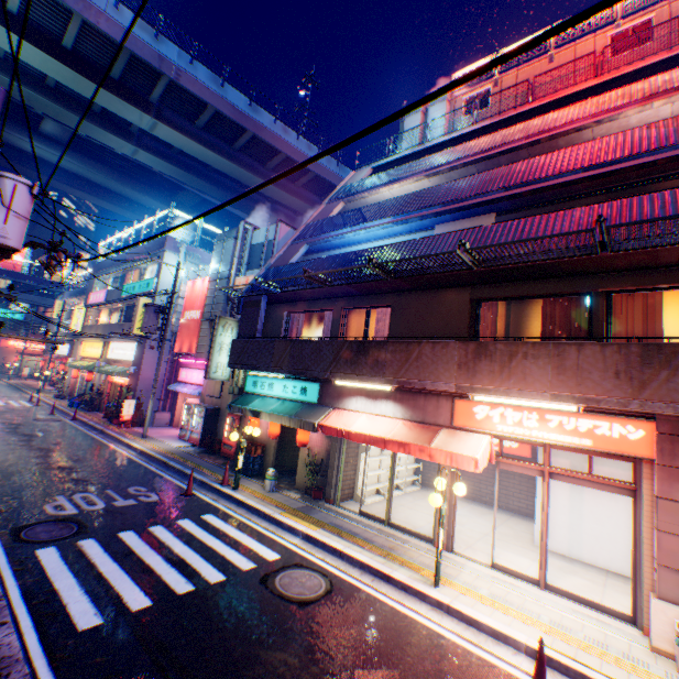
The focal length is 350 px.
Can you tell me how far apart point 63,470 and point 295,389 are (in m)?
8.77

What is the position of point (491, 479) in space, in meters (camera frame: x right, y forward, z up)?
(6.16, 14.29, -5.65)

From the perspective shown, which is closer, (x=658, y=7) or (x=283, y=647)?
(x=283, y=647)

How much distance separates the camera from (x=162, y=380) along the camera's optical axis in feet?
78.3

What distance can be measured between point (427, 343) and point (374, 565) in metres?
5.39

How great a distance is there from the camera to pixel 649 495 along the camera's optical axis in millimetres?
6935

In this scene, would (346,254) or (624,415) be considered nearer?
(624,415)

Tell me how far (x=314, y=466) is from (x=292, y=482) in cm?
225

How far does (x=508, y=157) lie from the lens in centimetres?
1372

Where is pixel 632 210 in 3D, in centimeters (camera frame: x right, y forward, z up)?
(629, 752, 277)

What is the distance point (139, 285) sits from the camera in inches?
1012

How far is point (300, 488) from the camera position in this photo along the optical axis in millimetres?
13338

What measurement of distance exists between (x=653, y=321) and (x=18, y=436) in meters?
24.6

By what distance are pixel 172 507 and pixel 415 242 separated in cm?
1098

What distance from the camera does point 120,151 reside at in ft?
107

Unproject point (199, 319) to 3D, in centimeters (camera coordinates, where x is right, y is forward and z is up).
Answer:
(-891, 2249, 128)

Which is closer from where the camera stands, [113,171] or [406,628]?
[406,628]

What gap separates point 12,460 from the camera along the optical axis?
13.2m

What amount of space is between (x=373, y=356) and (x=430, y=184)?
1010cm

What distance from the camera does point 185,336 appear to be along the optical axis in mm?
23283

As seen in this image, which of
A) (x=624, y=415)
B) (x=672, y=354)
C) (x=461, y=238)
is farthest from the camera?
(x=461, y=238)

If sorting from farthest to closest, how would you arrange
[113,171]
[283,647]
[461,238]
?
[113,171] > [461,238] > [283,647]

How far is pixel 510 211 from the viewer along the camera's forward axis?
11.5 metres
